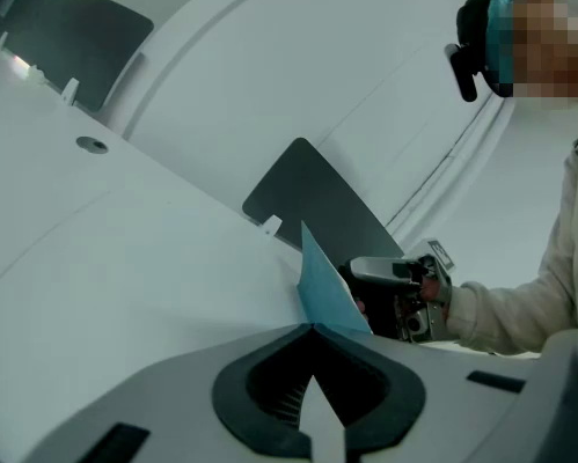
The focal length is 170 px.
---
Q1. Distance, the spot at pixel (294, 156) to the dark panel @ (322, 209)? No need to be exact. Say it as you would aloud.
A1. One hundred sixty-nine millimetres

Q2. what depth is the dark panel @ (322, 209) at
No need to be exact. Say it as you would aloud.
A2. Four hundred ninety-six millimetres

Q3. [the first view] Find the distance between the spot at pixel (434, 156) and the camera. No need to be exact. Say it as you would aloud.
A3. Six hundred thirty-eight millimetres

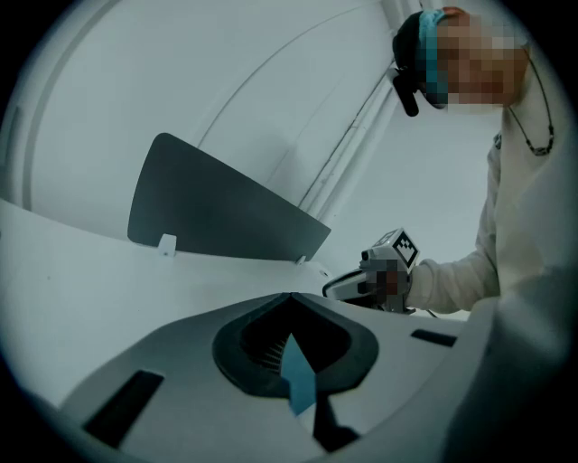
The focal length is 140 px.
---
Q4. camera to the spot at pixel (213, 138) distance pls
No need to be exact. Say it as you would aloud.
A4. Three hundred three millimetres

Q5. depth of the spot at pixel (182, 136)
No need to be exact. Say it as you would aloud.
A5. Two hundred forty-eight millimetres

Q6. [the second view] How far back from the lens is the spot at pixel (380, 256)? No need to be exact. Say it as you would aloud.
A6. Two hundred sixteen millimetres

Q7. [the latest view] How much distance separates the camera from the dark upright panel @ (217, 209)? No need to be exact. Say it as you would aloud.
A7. Three hundred two millimetres

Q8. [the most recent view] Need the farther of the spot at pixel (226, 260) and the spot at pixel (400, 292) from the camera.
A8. The spot at pixel (226, 260)

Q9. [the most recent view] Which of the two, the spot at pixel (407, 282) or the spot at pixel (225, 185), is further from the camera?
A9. The spot at pixel (225, 185)

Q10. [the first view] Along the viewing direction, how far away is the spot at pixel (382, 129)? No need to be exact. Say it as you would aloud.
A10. Five hundred thirty-six millimetres

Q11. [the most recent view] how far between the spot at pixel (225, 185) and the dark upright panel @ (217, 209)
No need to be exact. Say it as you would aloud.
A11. Sixty-two millimetres

